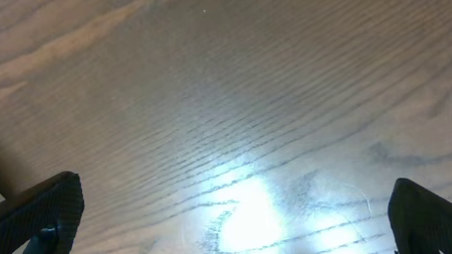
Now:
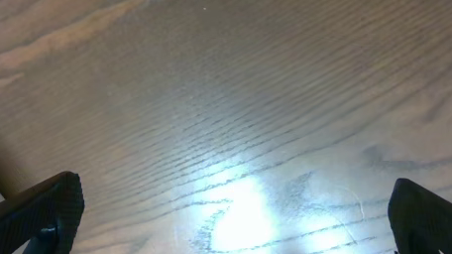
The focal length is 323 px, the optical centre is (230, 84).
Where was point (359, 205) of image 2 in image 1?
[366, 203]
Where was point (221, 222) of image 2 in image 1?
[228, 223]
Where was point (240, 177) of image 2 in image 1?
[245, 177]
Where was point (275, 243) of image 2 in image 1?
[282, 243]
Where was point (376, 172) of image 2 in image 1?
[382, 168]
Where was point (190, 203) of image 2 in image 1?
[197, 205]
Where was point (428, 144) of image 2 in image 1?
[434, 139]
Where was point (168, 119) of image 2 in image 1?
[171, 122]
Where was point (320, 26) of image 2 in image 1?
[320, 24]
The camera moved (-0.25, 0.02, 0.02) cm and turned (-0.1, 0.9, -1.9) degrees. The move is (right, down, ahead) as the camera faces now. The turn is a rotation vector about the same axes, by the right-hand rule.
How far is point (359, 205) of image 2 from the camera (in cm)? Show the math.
Match in image 1: (366, 203)
Lens distortion: small
With the camera's turn undone = (366, 203) rotated by (0.1, -0.9, 1.9) degrees = (356, 206)
Parallax in x = 356 - 359 = -3 px, too small to triangulate
Depth by eye ~ 27.3 cm
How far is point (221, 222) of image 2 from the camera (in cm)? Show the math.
Match in image 1: (228, 223)
Lens distortion: small
With the camera's turn undone = (228, 223) rotated by (0.1, -0.9, 1.9) degrees = (218, 222)
Parallax in x = 218 - 221 = -3 px, too small to triangulate
Depth by eye ~ 28.8 cm
